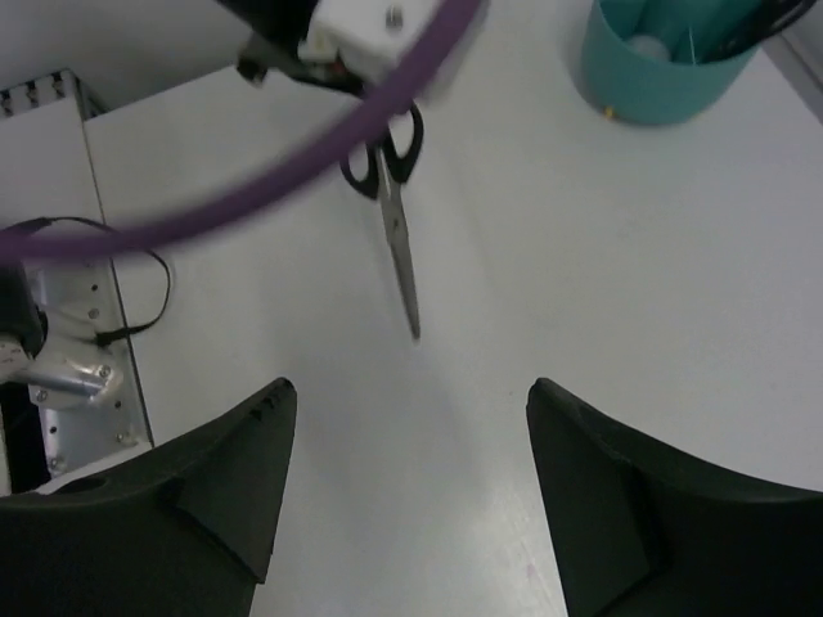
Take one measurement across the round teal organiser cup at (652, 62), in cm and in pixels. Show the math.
True size: about 13.5 cm
Endpoints: (581, 62), (747, 62)
Size in the image = 747 - 581 = 166 px
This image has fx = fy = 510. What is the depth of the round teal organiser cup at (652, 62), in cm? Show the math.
Depth = focal length * true size / size in the image = 510 * 13.5 / 166 = 41.5 cm
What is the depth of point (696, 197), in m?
0.472
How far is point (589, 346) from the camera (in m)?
0.440
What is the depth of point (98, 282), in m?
0.483
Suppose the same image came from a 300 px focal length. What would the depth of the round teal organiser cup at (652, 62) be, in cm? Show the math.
Depth = focal length * true size / size in the image = 300 * 13.5 / 166 = 24.4 cm
